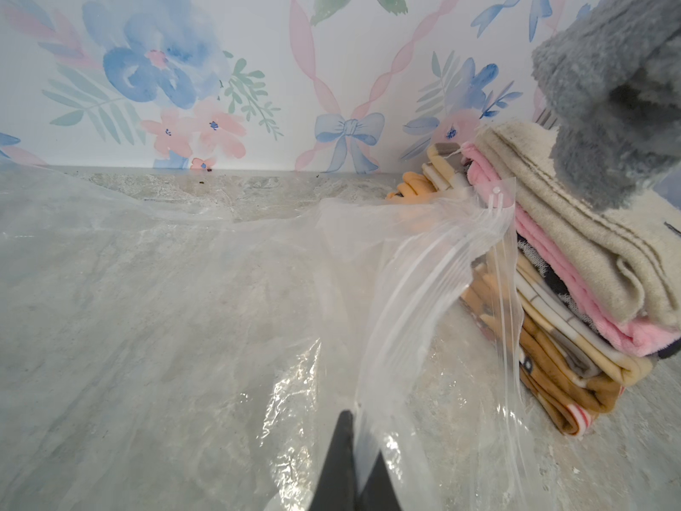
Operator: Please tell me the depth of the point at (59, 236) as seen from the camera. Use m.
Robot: ~0.35m
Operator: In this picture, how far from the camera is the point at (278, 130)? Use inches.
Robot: ~20in
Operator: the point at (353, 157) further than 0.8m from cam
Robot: no
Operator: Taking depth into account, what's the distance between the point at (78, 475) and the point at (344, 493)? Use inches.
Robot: ~11in
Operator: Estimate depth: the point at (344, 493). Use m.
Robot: ~0.06m
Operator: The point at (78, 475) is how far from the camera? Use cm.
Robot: ~22cm
